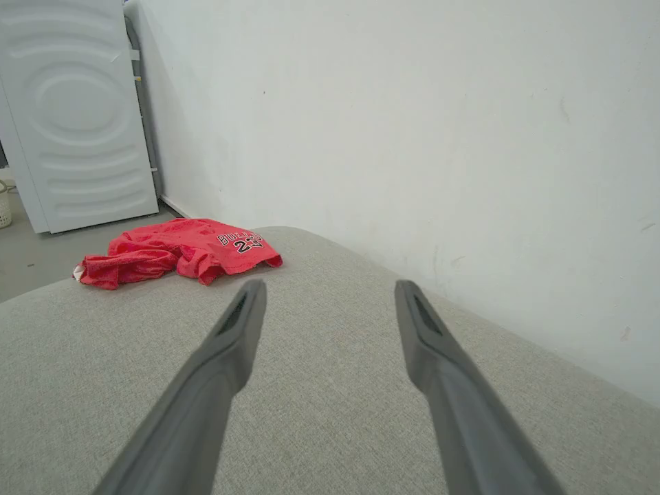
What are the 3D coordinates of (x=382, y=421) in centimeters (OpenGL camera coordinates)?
(3.8, -12.6, -24.6)

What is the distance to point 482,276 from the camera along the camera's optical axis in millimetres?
508

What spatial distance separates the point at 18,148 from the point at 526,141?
152.5 centimetres

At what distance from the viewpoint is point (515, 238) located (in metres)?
0.456

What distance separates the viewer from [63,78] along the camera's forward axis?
1138 mm

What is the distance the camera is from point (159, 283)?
41.1 centimetres

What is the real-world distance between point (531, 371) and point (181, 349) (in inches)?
12.69

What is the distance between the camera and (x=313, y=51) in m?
0.640

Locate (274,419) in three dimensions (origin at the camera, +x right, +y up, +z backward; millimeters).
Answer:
(-39, -123, -243)

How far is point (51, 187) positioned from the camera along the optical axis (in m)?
1.259

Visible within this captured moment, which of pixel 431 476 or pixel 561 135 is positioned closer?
pixel 431 476

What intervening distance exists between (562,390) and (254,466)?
26.5 cm

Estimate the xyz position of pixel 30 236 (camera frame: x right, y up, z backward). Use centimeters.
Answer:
(-124.4, 4.7, -139.1)

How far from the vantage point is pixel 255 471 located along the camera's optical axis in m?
0.212

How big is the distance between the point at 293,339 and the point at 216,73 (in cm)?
86.7

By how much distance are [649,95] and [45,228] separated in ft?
5.686

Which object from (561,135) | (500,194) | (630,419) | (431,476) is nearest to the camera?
(431,476)

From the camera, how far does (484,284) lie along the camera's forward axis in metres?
0.510

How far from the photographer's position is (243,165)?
96.2 cm

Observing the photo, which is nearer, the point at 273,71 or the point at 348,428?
the point at 348,428

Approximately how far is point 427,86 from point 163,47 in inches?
41.47

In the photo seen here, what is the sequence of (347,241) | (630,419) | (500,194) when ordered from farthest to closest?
(347,241)
(500,194)
(630,419)

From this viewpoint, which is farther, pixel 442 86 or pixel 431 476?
pixel 442 86
